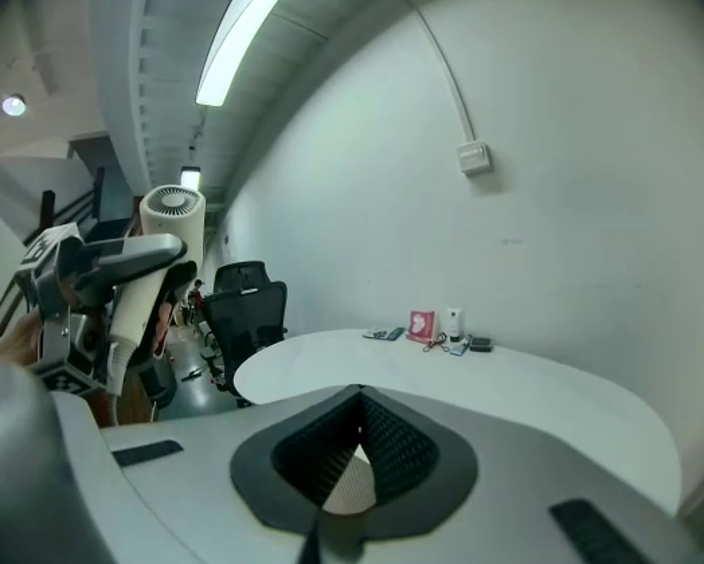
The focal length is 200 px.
Q: Is the surface at (227, 212) further away from the camera than the surface at (442, 238)? Return a boolean.
A: True
Q: Is the surface at (276, 305) further away from the camera than the surface at (425, 106)? Return a boolean.
A: True
Q: Is the surface at (259, 378) further away from the camera than the surface at (407, 148)? Return a boolean.
A: False
Q: Work out how far the surface at (407, 148) is from the surface at (442, 238). Report lengths in cm. Number only.
A: 36.1
Q: Say the depth of the surface at (442, 344). Report lengths in cm. Number only.
A: 61.5
Q: How far apart are the surface at (442, 344) and the surface at (425, 106) in real space, point to point? Report lengths in cm. Number only.
A: 83.4
Q: What's the as-the-crow-flies distance from the surface at (276, 305) to the surface at (227, 212)? Report lengths in cm. Number only.
A: 243.8
